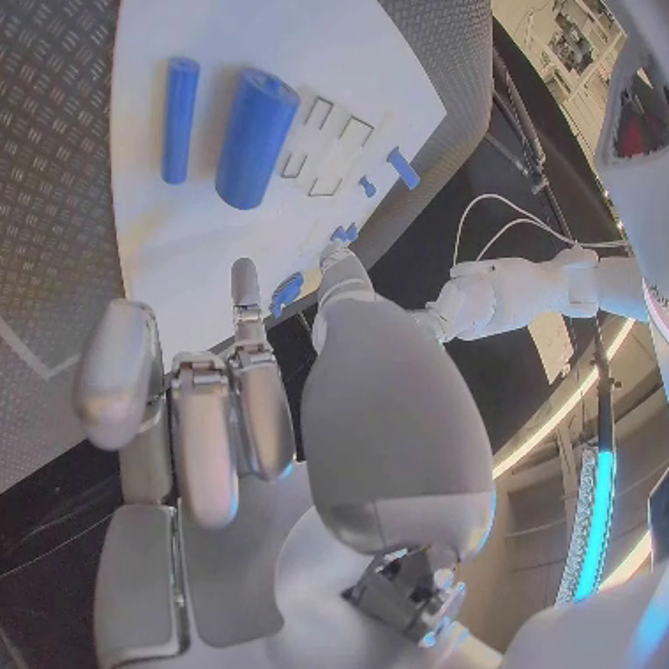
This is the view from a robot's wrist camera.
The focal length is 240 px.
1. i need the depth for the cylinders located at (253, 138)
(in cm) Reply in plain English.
Roughly 9.5 centimetres.
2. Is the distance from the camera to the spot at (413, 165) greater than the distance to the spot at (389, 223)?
No.
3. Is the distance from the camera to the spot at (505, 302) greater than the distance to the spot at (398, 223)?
No.
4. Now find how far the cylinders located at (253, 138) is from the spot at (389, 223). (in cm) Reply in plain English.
51.4 centimetres or so.
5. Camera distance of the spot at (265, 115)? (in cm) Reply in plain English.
Depth: 8.8 centimetres.
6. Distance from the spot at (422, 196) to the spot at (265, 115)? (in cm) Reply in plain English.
That's roughly 58.9 centimetres.
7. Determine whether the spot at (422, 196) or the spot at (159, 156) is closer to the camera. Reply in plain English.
That would be the spot at (159, 156).
